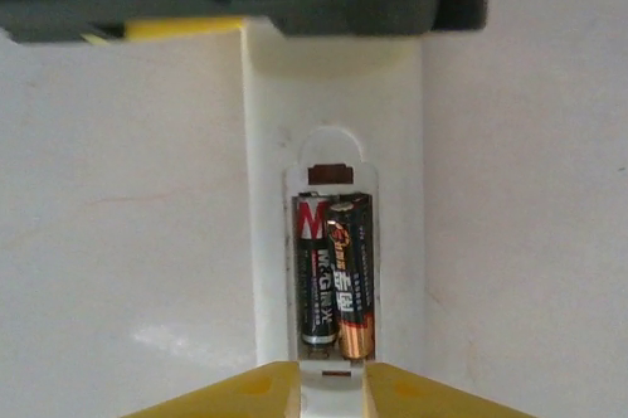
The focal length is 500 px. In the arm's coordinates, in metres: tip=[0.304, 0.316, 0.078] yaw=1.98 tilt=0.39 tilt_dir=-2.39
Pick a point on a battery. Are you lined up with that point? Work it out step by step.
Battery: pixel (315, 272)
Where the gripper would land: (351, 319)
Offset right in the picture: about -0.010 m
Offset up in the picture: about 0.013 m
Picture right, in the arm's axes = (cos(yaw), sin(yaw)) = (cos(1.98), sin(1.98)) = (-0.398, 0.917)
Picture up, in the arm's axes = (-sin(yaw), cos(yaw)) = (-0.917, -0.398)
Move = offset right * picture right + offset up * picture up = -0.010 * (-0.398, 0.917) + 0.013 * (-0.917, -0.398) = (-0.008, -0.014) m
Goal = tip + move = (0.304, 0.316) + (-0.008, -0.014) = (0.296, 0.302) m
Distance to move = sqrt((-0.008)^2 + (-0.014)^2) = 0.016 m
Lined up (within 0.02 m)? 0.016 < 0.02, so yes
